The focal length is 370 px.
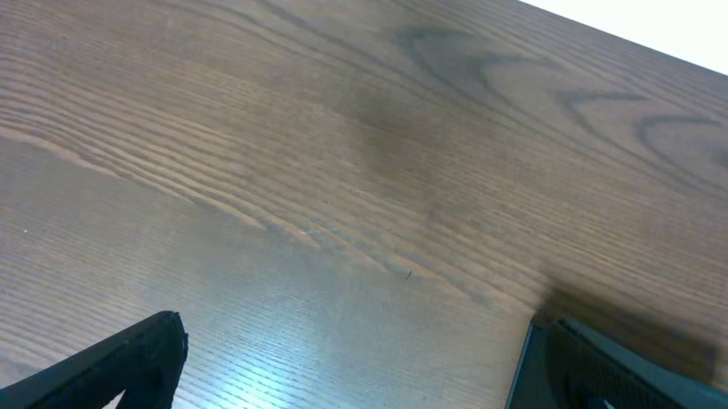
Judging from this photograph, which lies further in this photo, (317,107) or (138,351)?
(317,107)

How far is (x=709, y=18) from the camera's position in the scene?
37.9cm

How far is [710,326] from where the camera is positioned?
1.277 ft

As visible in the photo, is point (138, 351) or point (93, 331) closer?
point (138, 351)

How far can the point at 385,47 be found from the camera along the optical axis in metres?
0.416

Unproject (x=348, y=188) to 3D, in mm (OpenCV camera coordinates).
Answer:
(-19, -18, 388)

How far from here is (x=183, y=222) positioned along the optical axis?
0.372m

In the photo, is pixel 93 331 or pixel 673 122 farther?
pixel 673 122

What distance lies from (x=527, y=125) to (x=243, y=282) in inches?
13.66

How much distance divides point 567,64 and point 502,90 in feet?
0.288

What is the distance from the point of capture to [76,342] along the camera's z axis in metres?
0.347

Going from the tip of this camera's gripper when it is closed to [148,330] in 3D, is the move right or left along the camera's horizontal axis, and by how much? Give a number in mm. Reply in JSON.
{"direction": "left", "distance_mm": 48}

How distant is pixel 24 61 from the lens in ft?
1.271

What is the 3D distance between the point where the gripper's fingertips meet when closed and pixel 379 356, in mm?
292

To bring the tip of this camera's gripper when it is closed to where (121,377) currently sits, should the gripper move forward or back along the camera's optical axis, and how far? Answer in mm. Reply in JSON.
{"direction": "back", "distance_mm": 23}

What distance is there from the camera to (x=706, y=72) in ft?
1.434

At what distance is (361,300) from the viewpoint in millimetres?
370

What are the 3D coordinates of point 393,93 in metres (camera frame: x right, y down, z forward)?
(0.029, -0.123, 0.408)

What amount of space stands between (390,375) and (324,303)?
95mm

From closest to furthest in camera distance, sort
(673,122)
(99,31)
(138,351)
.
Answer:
(138,351) < (99,31) < (673,122)

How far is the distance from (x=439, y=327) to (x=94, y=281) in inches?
13.48

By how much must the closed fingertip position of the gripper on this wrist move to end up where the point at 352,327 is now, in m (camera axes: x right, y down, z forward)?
(-0.014, 0.088, 0.270)

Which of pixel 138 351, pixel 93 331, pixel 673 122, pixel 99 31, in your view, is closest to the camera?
pixel 138 351

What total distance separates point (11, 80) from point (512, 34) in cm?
54.7

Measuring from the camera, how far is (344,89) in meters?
0.405

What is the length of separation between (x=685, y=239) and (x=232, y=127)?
508mm

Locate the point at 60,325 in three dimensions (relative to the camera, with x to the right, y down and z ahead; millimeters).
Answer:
(-292, 115, 349)
